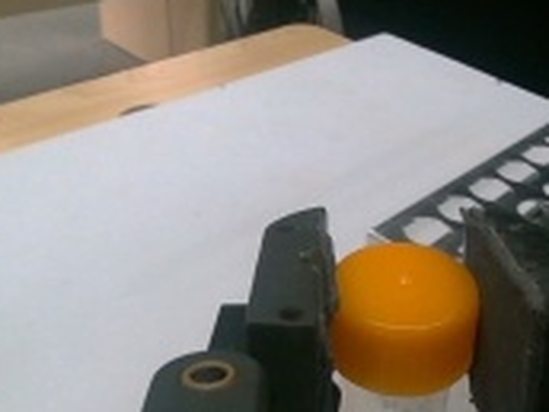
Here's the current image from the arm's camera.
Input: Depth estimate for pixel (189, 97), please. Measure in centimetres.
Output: 51.2 centimetres
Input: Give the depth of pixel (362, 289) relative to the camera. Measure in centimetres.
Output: 10.0 centimetres
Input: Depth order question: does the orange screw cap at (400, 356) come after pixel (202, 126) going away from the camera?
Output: nope
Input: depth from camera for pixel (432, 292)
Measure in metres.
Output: 0.099 metres
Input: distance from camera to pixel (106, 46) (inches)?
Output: 91.1 inches
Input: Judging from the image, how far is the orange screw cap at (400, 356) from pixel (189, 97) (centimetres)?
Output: 43.7 centimetres
